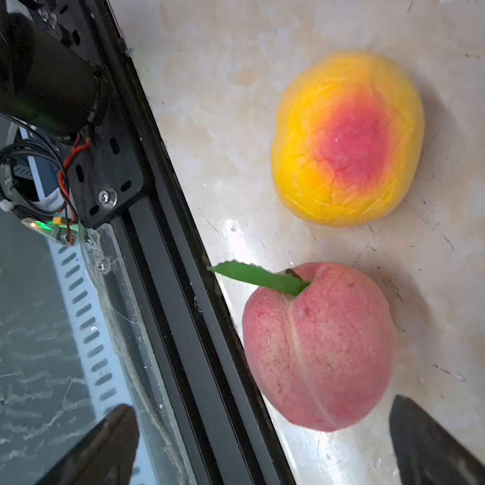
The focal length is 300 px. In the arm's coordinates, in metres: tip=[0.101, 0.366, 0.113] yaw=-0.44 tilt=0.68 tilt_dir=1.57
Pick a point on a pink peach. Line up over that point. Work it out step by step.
Pink peach: at (317, 349)
Where the gripper would land: (292, 388)
Gap right in the image ≈ 0.011 m
Gap up in the image ≈ 0.016 m
Image right, in the arm's axes = (cos(yaw), sin(yaw)) = (cos(-0.44), sin(-0.44)) = (0.905, -0.426)
Image up, in the arm's axes = (-sin(yaw), cos(yaw)) = (0.426, 0.905)
Move = gap right · image right + gap up · image up = 0.011 · (0.905, -0.426) + 0.016 · (0.426, 0.905) = (0.017, 0.010) m
New position = tip + move = (0.101, 0.366) + (0.017, 0.010) = (0.118, 0.376) m
Distance to move = √(0.017² + 0.010²) = 0.01972 m
Lined up already (within 0.02 m)? 0.01972 < 0.02, so yes
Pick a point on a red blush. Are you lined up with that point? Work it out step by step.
Red blush: at (347, 139)
Where the gripper would land: (292, 388)
Gap right in the image ≈ 0.026 m
Gap up in the image ≈ 0.096 m
Image right, in the arm's axes = (cos(yaw), sin(yaw)) = (cos(-0.44), sin(-0.44)) = (0.905, -0.426)
Image up, in the arm's axes = (-sin(yaw), cos(yaw)) = (0.426, 0.905)
Move = gap right · image right + gap up · image up = 0.026 · (0.905, -0.426) + 0.096 · (0.426, 0.905) = (0.064, 0.076) m
New position = tip + move = (0.101, 0.366) + (0.064, 0.076) = (0.165, 0.442) m
Distance to move = √(0.064² + 0.076²) = 0.099 m
Lined up (within 0.02 m)? 0.099 ≥ 0.02, so no
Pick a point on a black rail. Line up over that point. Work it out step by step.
Black rail: at (196, 313)
Where the gripper would land: (292, 388)
Gap right in the image ≈ -0.091 m
Gap up in the image ≈ 0.025 m
Image right, in the arm's axes = (cos(yaw), sin(yaw)) = (cos(-0.44), sin(-0.44)) = (0.905, -0.426)
Image up, in the arm's axes = (-sin(yaw), cos(yaw)) = (0.426, 0.905)
Move = gap right · image right + gap up · image up = -0.091 · (0.905, -0.426) + 0.025 · (0.426, 0.905) = (-0.072, 0.061) m
New position = tip + move = (0.101, 0.366) + (-0.072, 0.061) = (0.029, 0.427) m
Distance to move = √((-0.072)² + 0.061²) = 0.094 m
Lined up already (within 0.02 m)? 0.094 ≥ 0.02, so no
